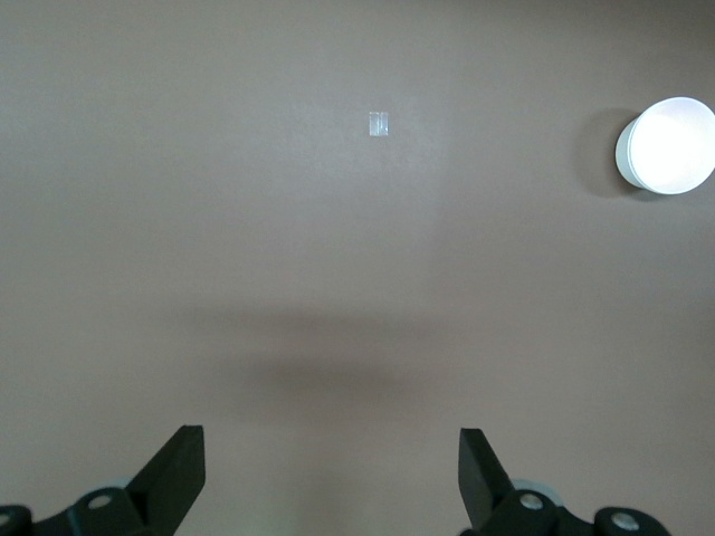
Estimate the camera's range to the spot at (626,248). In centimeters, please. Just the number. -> 60.4
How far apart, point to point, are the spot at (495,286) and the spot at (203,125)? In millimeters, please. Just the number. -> 444
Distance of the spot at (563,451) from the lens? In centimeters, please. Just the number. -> 64.8
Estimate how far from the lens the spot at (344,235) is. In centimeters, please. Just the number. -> 58.3
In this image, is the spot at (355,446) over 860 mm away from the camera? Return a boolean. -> false
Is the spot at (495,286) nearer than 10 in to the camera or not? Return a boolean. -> false
